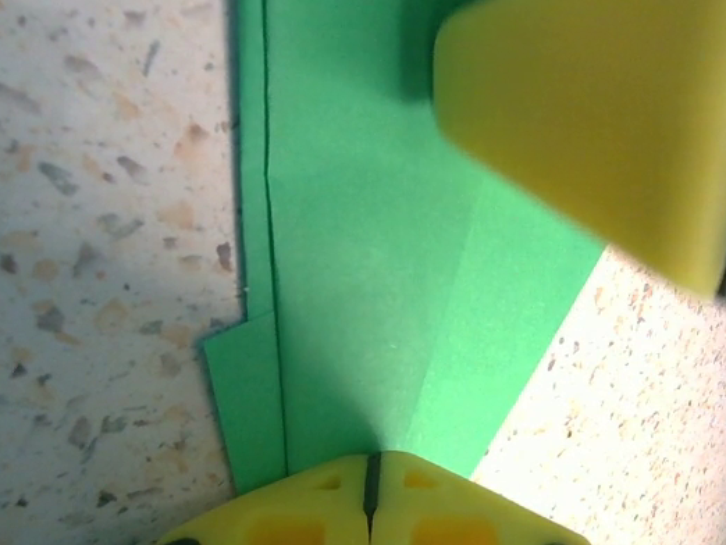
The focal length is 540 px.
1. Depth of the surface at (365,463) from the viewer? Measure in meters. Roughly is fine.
Estimated at 0.08 meters.
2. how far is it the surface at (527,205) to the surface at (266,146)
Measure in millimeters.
About 54 millimeters apart.
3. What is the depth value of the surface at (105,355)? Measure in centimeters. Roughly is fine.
It's roughly 6 centimeters from the lens.
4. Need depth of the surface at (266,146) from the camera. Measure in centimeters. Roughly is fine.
It's about 7 centimeters away.
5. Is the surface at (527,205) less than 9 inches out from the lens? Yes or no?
Yes
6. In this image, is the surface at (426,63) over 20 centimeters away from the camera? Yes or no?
No
